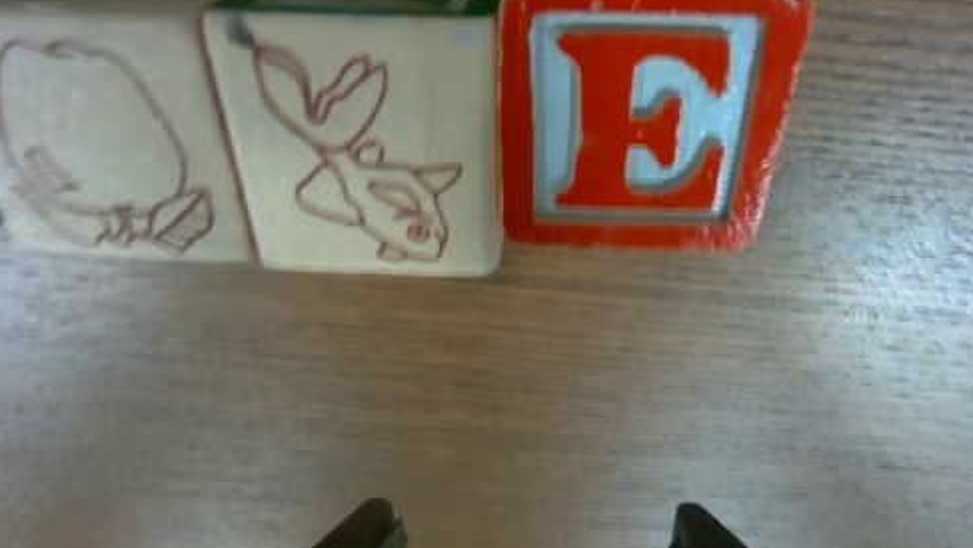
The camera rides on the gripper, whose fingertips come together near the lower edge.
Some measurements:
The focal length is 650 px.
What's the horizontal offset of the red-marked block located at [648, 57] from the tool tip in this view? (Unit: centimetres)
right 1.2 cm

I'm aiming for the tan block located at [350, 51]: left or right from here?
left

